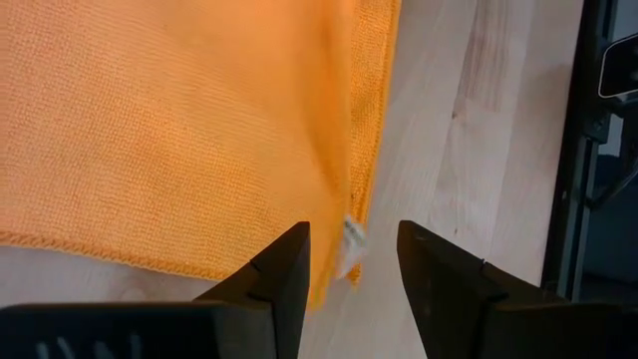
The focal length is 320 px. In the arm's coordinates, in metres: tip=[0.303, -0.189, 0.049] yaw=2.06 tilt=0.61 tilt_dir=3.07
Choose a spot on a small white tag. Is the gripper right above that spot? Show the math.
Small white tag: at (348, 239)
Going straight down, the gripper lands at: (304, 236)
Error right in the picture ≈ 0.022 m
Error up in the picture ≈ -0.001 m
Picture right, in the arm's axes = (cos(yaw), sin(yaw)) = (cos(2.06), sin(2.06)) = (-0.470, 0.883)
Picture up, in the arm's axes = (-sin(yaw), cos(yaw)) = (-0.883, -0.470)
Move = error right × picture right + error up × picture up = 0.022 × (-0.470, 0.883) + (-0.001) × (-0.883, -0.470) = (-0.009, 0.020) m
Target = tip + move = (0.303, -0.189) + (-0.009, 0.020) = (0.294, -0.169) m
Distance to move = √((-0.009)² + 0.020²) = 0.022 m
Lined up (within 0.02 m)? 0.022 ≥ 0.02, so no
